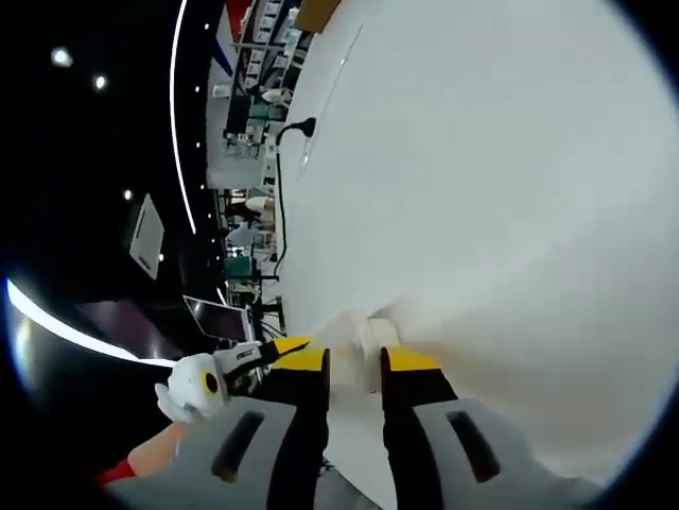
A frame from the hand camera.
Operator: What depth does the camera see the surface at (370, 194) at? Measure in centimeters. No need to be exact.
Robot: 18
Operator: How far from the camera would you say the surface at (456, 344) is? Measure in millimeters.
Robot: 97
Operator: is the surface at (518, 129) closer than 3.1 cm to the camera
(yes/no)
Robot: no
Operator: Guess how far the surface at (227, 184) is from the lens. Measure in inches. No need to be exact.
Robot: 206
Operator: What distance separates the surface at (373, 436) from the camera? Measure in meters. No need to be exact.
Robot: 0.16
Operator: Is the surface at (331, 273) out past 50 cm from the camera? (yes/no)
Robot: no
